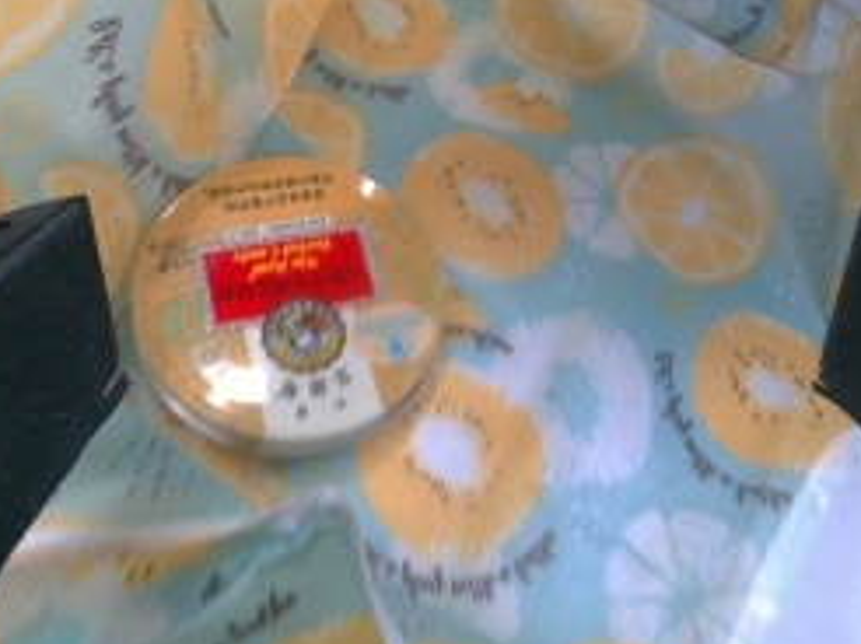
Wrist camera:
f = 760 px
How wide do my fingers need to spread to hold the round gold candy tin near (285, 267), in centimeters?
About 6.8 centimeters, judging by the image.
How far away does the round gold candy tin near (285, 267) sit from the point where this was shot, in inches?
It's roughly 6.8 inches from the lens.
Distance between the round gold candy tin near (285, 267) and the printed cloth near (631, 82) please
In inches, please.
I'd say 5.6 inches.
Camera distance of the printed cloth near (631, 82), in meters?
Looks like 0.250 meters.
